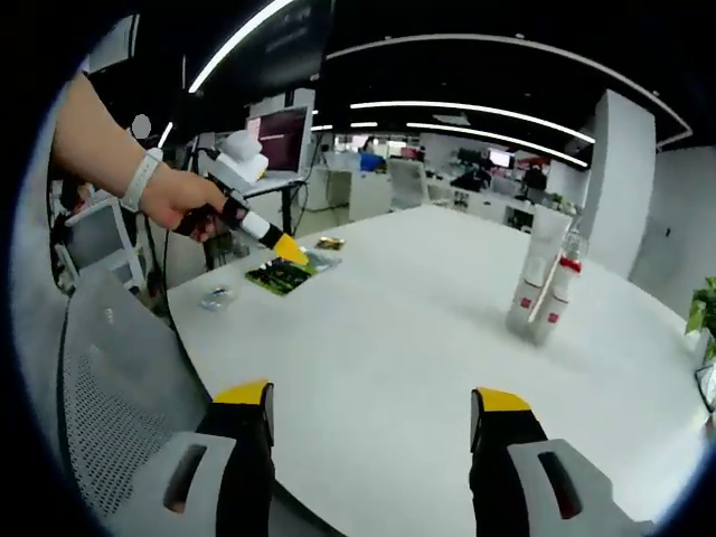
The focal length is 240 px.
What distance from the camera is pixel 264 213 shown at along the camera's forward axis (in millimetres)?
1766

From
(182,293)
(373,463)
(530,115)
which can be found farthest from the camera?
(530,115)

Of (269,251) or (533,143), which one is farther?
(533,143)

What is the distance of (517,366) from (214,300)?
44.7 cm

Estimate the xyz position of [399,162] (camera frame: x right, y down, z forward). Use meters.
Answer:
(0.230, -1.011, 1.847)

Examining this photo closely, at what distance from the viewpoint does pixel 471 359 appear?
26.2 cm

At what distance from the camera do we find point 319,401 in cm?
20.1

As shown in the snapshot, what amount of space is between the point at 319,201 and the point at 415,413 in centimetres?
370.0

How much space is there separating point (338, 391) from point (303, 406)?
0.039m

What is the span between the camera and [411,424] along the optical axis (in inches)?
7.32

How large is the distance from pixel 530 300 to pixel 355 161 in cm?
307.9

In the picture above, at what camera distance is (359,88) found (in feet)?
11.896

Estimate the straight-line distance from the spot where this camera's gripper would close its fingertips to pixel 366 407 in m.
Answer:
0.098

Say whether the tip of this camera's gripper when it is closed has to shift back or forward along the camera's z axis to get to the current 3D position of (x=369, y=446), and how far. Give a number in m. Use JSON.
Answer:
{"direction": "forward", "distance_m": 0.036}

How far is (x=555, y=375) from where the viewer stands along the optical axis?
0.755 ft

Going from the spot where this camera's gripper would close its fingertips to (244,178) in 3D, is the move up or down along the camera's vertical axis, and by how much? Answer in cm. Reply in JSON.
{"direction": "up", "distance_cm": 17.9}

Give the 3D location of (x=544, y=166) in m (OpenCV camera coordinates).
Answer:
(3.843, -2.572, 3.824)

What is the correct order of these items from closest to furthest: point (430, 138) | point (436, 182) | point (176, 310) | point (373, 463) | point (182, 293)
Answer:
point (373, 463) < point (176, 310) < point (182, 293) < point (436, 182) < point (430, 138)

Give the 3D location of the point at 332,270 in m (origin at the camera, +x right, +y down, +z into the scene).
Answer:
(-0.074, -0.019, 0.433)

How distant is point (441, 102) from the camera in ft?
12.276

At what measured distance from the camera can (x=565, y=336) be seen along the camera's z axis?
300mm

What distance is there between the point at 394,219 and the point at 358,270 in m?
0.405

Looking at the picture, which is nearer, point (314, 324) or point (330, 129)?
point (314, 324)

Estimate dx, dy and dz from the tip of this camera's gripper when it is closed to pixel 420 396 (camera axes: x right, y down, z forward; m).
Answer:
(0.036, 0.061, 0.087)

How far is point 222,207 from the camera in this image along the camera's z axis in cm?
22.8

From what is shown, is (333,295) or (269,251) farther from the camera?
(269,251)

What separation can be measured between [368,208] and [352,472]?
2814 mm
